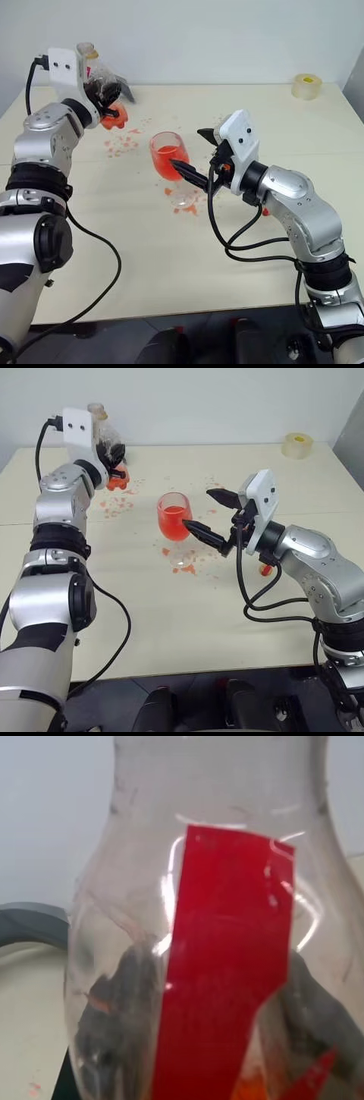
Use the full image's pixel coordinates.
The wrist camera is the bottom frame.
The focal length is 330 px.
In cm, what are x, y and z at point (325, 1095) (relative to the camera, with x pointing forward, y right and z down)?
(4.9, 2.1, 2.6)

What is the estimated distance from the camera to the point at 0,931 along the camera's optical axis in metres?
0.371

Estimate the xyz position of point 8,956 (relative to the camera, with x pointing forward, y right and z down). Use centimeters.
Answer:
(41.7, -22.4, 5.0)

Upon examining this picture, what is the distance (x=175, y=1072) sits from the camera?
0.061 m

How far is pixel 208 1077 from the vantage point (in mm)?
60

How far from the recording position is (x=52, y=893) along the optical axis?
47.1 cm

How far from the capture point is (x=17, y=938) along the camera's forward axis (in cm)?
39.2

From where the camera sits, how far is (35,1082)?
0.275m

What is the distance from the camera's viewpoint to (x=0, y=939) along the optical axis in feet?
1.237

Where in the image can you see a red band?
(228, 966)

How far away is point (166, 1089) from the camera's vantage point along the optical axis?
0.056 metres
